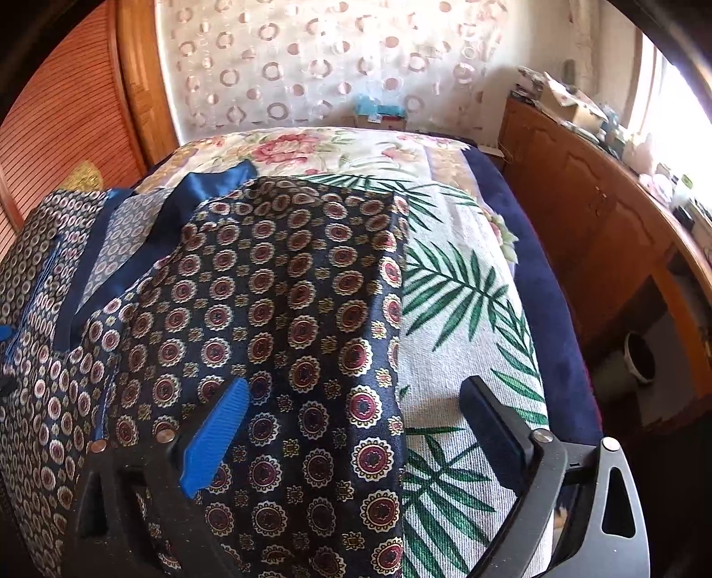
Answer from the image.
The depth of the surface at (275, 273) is 14.3cm.
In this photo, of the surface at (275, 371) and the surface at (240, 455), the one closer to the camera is the surface at (240, 455).
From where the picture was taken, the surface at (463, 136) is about 151.8cm away.
